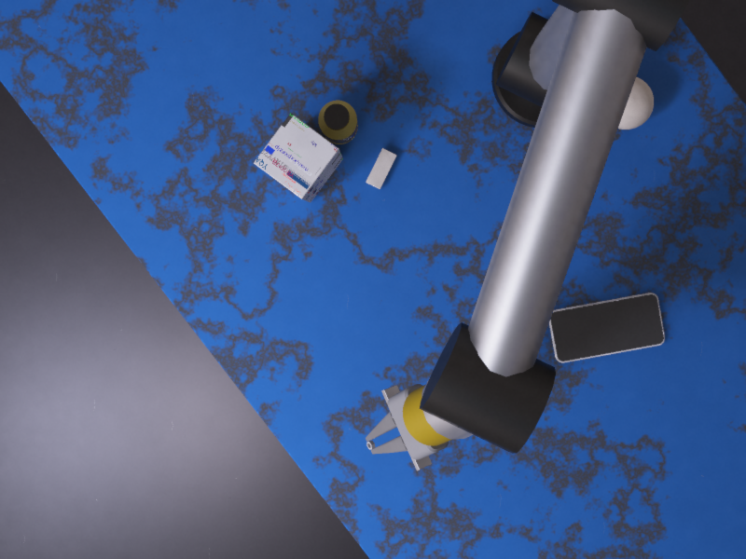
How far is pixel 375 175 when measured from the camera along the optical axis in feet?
5.00

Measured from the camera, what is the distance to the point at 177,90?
1.53 m

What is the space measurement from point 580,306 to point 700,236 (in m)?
0.18

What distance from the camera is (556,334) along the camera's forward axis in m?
1.54

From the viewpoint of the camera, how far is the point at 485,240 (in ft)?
5.05

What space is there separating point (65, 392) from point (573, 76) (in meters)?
1.49

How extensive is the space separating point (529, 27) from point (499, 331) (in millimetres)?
415

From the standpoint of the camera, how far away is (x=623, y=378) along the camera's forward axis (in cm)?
154.8

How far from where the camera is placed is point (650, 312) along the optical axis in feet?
5.04

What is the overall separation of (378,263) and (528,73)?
317 mm

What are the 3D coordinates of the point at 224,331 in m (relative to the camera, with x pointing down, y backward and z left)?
(0.066, -1.545, 0.191)

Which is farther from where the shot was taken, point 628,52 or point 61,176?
point 61,176

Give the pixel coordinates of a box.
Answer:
[299, 158]

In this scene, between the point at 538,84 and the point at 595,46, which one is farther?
the point at 538,84

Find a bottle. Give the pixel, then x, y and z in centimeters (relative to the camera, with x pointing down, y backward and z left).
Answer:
[338,122], at (-18.3, -140.7, 4.1)

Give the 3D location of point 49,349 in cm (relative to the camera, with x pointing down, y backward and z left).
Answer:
(13.4, -228.9, 61.3)

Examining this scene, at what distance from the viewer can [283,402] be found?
5.081ft

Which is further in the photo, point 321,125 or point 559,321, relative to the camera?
point 559,321

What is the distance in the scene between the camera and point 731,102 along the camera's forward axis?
1533 mm
